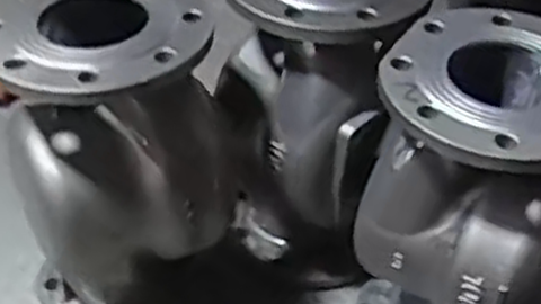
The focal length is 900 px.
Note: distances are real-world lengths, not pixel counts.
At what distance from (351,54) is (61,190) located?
1.009 feet

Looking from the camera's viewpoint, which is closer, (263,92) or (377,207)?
(377,207)

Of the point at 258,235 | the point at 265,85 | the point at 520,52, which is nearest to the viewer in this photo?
the point at 520,52

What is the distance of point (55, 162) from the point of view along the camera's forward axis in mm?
856

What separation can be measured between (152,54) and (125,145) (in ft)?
0.36

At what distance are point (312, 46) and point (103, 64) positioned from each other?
20.5cm

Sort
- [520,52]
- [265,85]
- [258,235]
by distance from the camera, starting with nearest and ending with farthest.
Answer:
[520,52]
[265,85]
[258,235]

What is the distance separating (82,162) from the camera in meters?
0.87

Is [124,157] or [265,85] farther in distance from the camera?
[265,85]

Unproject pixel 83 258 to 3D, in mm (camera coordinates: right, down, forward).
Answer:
(-184, 105, 896)

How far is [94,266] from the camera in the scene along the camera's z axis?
90.4cm

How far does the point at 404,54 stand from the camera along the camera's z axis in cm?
81.4

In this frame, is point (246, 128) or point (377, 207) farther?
point (246, 128)

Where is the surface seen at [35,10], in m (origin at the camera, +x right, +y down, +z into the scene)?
(-0.222, -0.134, 0.866)

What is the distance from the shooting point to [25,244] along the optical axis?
1.14 meters

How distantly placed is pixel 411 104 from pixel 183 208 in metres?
0.26

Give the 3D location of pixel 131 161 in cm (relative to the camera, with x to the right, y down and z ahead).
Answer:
(-13.4, 0.9, 87.5)

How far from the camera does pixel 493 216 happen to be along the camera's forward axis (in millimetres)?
825

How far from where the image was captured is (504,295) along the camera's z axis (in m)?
0.81

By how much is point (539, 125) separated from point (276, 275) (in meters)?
0.45

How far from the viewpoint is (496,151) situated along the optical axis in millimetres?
732

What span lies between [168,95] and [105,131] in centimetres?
7.1

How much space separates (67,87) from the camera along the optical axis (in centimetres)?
76.1
